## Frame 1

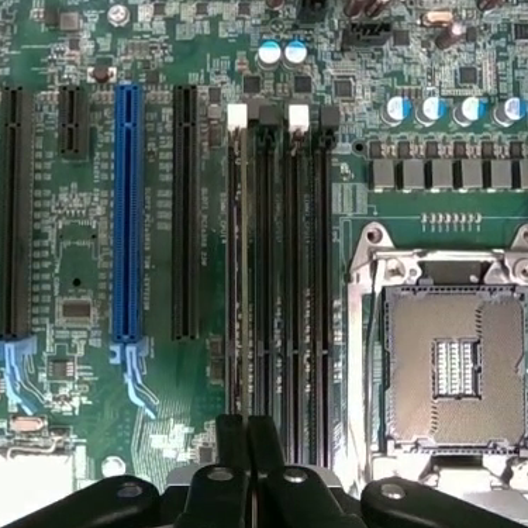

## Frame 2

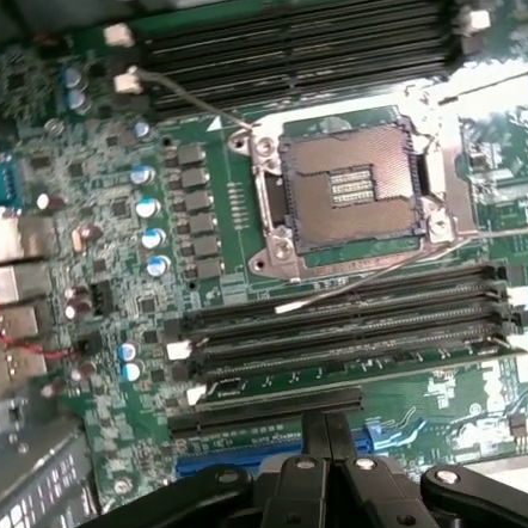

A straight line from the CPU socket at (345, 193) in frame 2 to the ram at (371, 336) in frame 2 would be 6.5 centimeters long.
